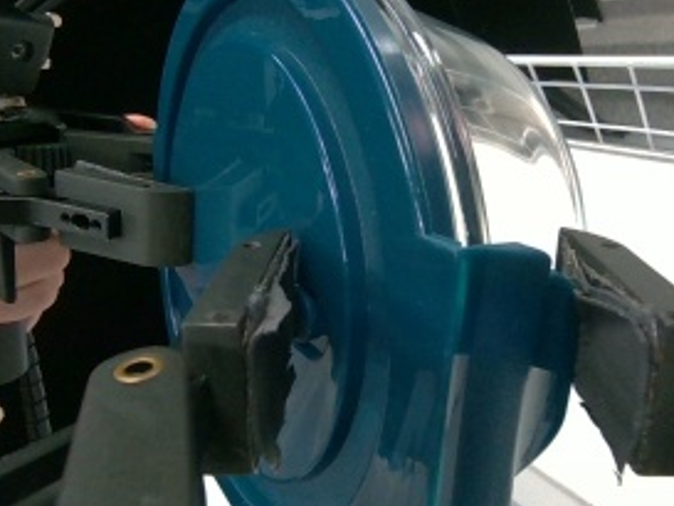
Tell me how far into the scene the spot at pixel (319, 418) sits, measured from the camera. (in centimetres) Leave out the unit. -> 10.0
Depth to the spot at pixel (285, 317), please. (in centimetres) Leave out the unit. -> 8.2
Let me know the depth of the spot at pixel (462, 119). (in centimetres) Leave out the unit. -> 8.2
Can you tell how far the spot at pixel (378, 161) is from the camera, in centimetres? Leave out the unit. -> 8.0
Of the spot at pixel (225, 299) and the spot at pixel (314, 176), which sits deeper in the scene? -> spot at pixel (314, 176)
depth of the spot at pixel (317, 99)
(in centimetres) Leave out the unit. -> 9.3
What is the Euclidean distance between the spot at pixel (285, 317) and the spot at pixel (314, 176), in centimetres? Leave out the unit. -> 2.7
